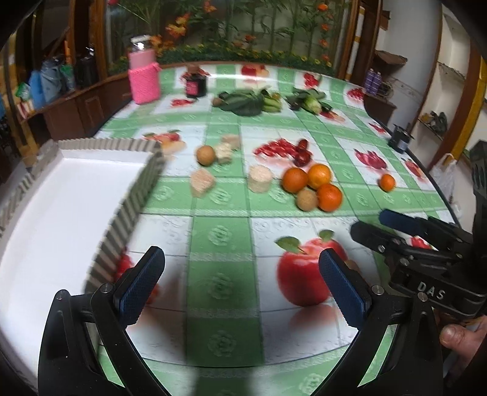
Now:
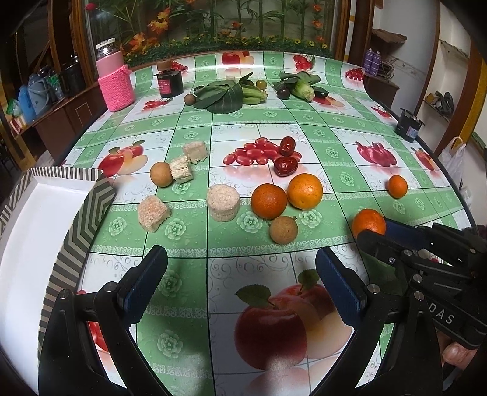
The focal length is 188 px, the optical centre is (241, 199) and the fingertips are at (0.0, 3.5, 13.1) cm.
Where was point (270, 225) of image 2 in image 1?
[295, 197]
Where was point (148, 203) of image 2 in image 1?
[201, 174]
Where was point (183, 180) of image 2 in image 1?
[223, 162]
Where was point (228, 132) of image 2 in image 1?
[254, 132]
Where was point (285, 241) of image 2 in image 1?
[307, 209]
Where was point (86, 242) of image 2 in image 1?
[138, 204]
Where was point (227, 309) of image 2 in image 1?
[269, 253]
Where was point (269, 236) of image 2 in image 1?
[295, 205]
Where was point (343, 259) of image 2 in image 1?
[348, 226]
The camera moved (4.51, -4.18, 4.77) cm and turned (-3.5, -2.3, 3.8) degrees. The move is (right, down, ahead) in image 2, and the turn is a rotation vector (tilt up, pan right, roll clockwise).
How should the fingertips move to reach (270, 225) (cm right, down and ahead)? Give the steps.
Match in image 1: (295, 197)
Lens distortion: small
Without the rotation = (295, 197) rotated by (3.5, 2.3, -3.8) degrees = (303, 182)
Parallax in y = 182 - 225 = -43 px
Pixels from centre = 182 - 199 = -17 px
Depth = (focal length * move down - pixels from centre * move ahead) / parallax = (188 * (-4.18) - (-17) * 4.77) / (-43) = (-785.84 - (-81.09)) / (-43) = -704.75 / (-43) = 16.4 cm
Right of the camera = (x - centre x) * depth / focal length = (270 - 241) * 16.4 / 188 = 2.5 cm
Down from the camera = (y - centre y) * depth / focal length = (225 - 199) * 16.4 / 188 = 2.3 cm
From the fingertips = (right, down, depth) - fingertips = (2.5, 2.3, 16.4) - (0.0, 3.5, 13.1) = (2.5, -1.2, 3.3) cm
Between the fingers? no
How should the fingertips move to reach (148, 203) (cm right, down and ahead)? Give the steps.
Match in image 1: (201, 174)
Lens distortion: too large to triangulate
Depth by eye ~ 15.7 cm
Right of the camera ~ -8.4 cm
Down from the camera ~ 0.4 cm
From the fingertips = (right, down, depth) - fingertips = (-8.4, 0.4, 15.7) - (0.0, 3.5, 13.1) = (-8.4, -3.1, 2.6) cm
Between the fingers? no
